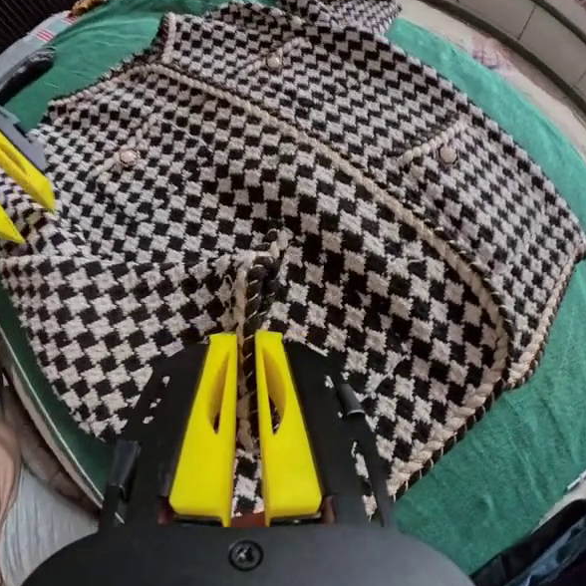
### What's the camera depth reading for the point at (418, 345) in cm? Digits only.
24.0

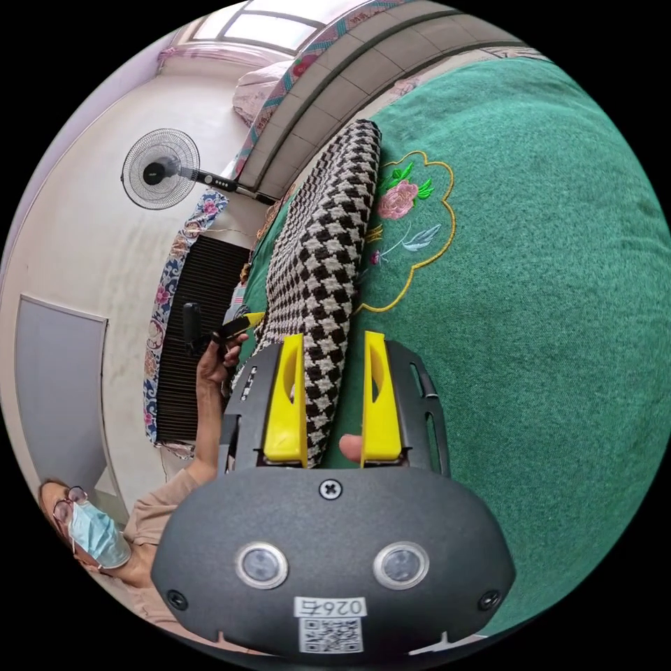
### What's the camera depth reading for the point at (422, 234) in cm? Digits only.
22.4

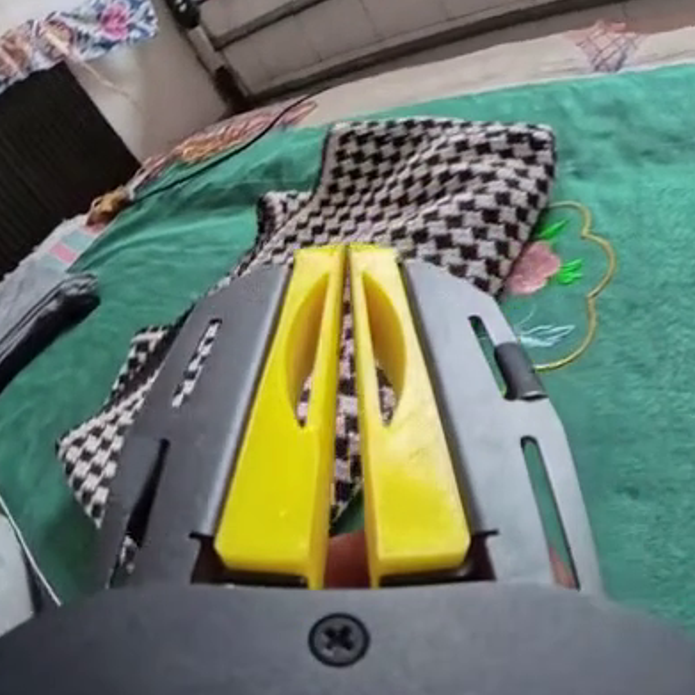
### What's the camera depth reading for the point at (447, 157) in cm? Digits only.
55.1

